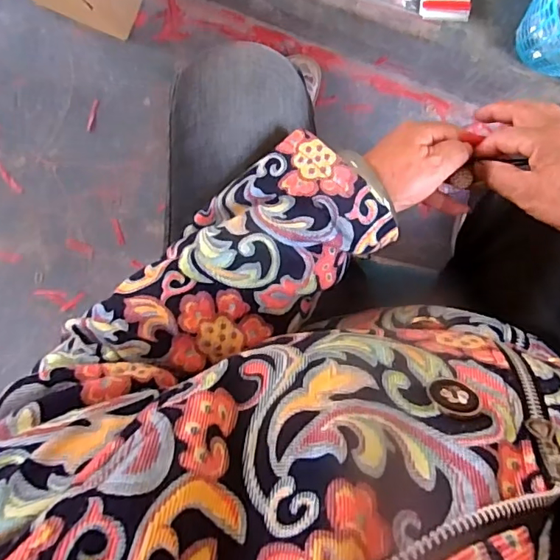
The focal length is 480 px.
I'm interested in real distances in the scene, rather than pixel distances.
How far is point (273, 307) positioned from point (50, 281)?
69.0 cm

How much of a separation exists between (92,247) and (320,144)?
2.141 ft

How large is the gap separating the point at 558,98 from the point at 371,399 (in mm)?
617

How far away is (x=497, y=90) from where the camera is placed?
68.2 cm

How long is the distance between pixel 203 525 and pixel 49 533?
51 millimetres

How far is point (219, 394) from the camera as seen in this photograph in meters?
0.237

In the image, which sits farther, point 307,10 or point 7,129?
point 7,129

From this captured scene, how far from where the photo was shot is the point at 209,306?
324 mm

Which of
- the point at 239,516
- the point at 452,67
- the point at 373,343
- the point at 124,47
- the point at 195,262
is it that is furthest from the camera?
the point at 124,47

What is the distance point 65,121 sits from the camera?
843 millimetres

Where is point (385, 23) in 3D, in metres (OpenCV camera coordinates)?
(0.149, -0.358, 0.609)

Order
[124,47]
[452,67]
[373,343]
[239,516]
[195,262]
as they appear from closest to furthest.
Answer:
[239,516] < [373,343] < [195,262] < [452,67] < [124,47]

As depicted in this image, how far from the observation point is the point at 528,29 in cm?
54.7

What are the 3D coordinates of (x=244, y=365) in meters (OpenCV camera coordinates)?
(-0.017, 0.038, 0.257)

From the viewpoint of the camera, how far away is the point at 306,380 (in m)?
0.247

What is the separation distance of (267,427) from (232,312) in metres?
0.108

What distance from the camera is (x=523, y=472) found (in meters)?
0.221

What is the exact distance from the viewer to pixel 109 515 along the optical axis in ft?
0.606

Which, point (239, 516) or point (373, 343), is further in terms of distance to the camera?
point (373, 343)

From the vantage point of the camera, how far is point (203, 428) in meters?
0.219

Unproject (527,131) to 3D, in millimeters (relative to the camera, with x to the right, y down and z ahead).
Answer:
(178, -108, 327)

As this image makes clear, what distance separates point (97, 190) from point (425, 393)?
2.508 feet

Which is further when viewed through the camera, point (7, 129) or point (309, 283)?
point (7, 129)
